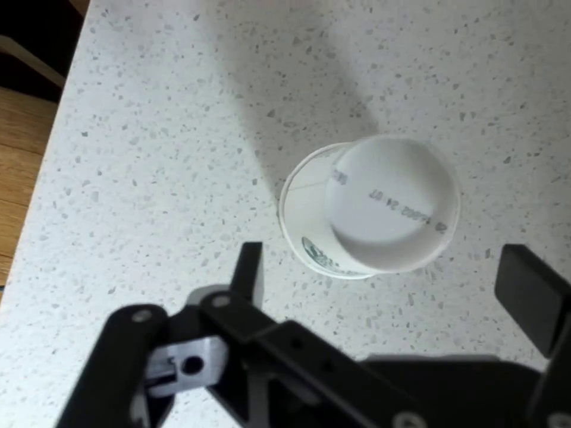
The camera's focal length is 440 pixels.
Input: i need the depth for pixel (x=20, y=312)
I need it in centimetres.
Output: 24.5 cm
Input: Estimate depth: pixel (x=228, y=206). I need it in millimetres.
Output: 250 mm
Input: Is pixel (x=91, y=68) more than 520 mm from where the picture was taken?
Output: no
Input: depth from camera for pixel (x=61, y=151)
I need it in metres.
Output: 0.248 m
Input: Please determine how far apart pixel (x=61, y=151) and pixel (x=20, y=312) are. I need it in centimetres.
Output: 9.2 cm
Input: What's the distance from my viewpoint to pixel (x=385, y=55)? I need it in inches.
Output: 10.1 in
